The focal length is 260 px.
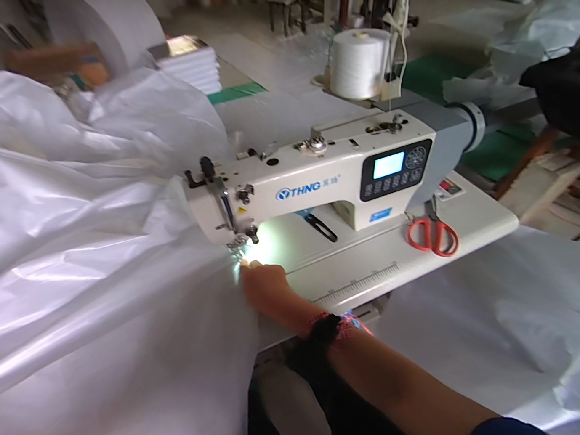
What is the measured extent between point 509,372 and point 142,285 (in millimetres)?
887

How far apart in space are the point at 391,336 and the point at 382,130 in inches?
30.23

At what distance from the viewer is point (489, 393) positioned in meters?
0.686

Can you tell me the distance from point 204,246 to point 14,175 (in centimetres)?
36.8

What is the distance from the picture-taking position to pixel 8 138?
0.611m

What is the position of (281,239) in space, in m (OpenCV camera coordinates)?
(-0.021, 0.054, 0.634)

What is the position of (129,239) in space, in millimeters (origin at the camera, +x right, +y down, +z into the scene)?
(-302, 42, 485)

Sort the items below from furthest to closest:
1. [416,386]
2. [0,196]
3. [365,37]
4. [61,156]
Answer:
[61,156]
[365,37]
[0,196]
[416,386]

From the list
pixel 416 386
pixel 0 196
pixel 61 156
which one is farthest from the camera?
pixel 61 156

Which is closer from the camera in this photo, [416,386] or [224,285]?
[416,386]

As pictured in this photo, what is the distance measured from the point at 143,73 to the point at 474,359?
1.944m

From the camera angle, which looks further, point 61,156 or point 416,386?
point 61,156

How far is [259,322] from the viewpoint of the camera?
48.6 cm

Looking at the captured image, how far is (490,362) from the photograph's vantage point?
26.79 inches

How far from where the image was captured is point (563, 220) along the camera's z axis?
4.480 ft

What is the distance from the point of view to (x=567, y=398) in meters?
0.530

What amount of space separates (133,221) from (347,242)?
495mm

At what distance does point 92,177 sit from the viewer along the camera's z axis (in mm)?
671

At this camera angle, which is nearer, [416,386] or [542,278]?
[416,386]

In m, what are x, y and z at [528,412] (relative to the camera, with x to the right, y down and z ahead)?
(0.533, 0.438, 0.575)

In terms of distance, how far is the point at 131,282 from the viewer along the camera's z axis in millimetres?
484

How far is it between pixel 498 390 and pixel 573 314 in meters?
0.266

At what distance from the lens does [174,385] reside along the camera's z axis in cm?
43.0
